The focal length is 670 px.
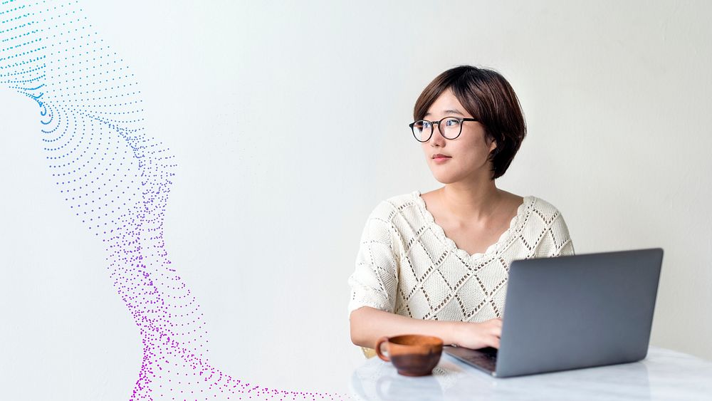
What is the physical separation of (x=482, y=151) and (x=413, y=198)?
9.4 inches

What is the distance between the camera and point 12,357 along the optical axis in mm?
2125

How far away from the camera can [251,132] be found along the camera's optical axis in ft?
7.45

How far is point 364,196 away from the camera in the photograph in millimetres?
2377

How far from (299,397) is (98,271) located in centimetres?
82

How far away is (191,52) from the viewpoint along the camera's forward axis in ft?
7.25

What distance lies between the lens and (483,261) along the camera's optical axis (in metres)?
1.82

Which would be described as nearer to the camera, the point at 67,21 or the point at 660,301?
the point at 67,21

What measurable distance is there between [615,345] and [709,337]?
60.9 inches

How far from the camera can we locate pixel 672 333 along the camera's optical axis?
254 centimetres

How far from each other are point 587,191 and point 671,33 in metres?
0.66

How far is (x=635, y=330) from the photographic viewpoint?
1297 millimetres

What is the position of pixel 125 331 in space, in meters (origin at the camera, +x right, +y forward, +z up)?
(-0.76, 2.21, -0.43)

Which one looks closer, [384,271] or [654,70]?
[384,271]

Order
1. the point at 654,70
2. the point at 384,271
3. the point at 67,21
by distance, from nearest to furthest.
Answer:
the point at 384,271 < the point at 67,21 < the point at 654,70

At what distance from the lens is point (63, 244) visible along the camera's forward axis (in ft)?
7.06

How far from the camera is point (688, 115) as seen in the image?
2.50 meters

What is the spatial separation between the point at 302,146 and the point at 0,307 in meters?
1.10

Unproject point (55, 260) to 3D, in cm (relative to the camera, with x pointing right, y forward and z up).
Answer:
(-96, 214, -19)

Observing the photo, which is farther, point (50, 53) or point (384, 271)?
point (50, 53)

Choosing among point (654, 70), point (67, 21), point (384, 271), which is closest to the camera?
point (384, 271)

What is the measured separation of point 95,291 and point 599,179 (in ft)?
5.97

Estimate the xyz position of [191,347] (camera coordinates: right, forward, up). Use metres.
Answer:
(-0.56, 2.28, -0.50)
